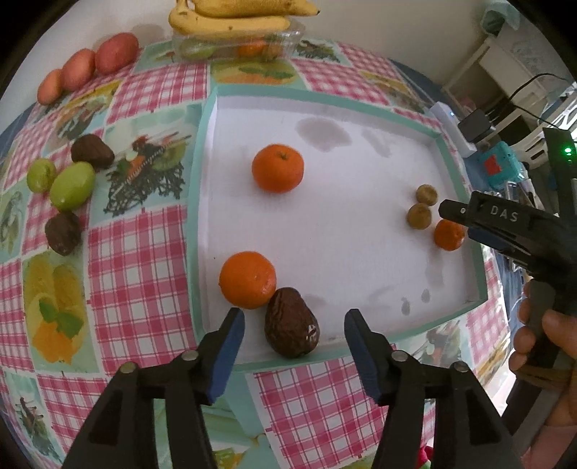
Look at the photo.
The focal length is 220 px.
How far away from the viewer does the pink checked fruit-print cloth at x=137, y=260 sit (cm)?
13.9

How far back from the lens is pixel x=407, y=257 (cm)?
19.3

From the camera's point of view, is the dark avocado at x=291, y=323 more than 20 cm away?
No

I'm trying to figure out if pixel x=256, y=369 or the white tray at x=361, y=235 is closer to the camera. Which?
pixel x=256, y=369

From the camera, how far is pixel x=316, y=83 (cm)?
22.0

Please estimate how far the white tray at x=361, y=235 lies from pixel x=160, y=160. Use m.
0.192

